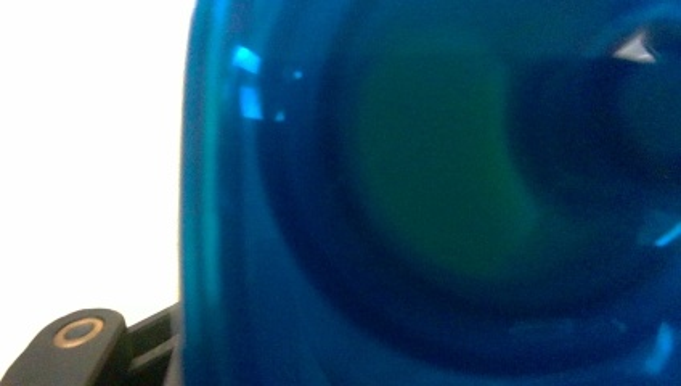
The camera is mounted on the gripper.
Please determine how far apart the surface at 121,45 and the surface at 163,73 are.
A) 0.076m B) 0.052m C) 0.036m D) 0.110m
C
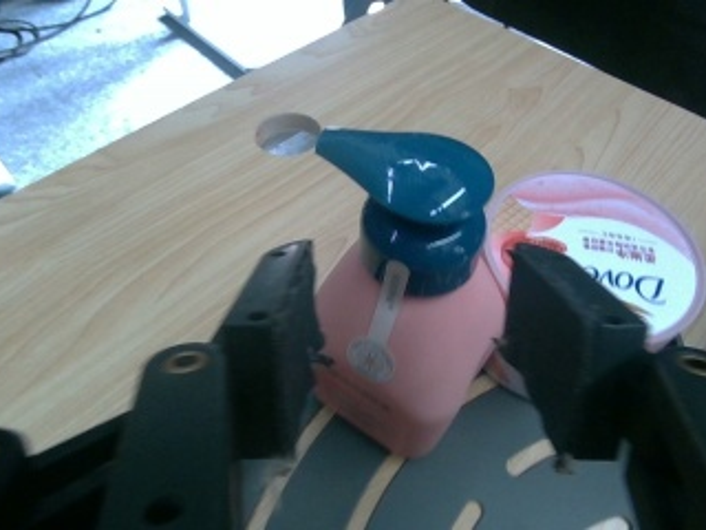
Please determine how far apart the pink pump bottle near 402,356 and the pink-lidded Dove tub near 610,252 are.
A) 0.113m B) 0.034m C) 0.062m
A
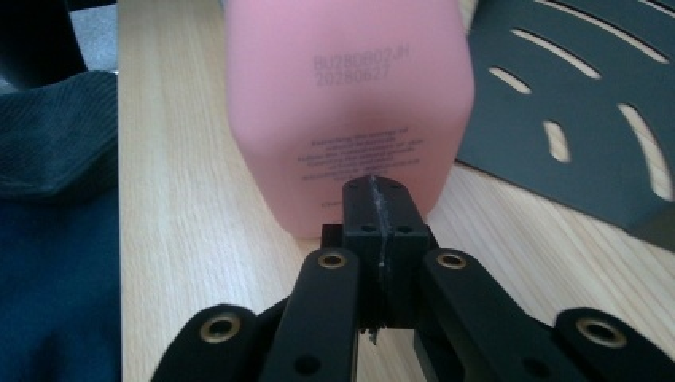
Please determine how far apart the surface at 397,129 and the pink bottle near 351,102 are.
0.019m
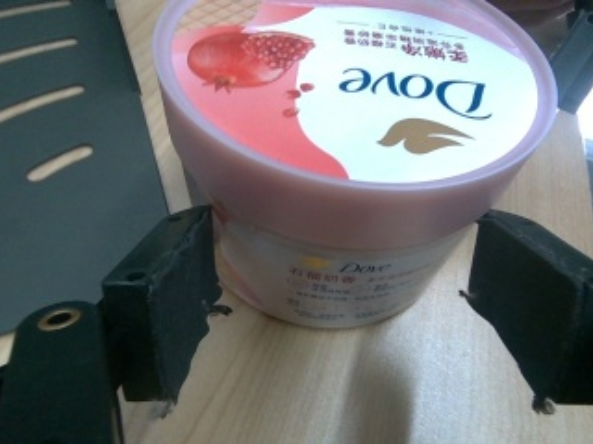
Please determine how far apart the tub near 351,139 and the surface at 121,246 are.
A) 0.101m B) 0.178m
A
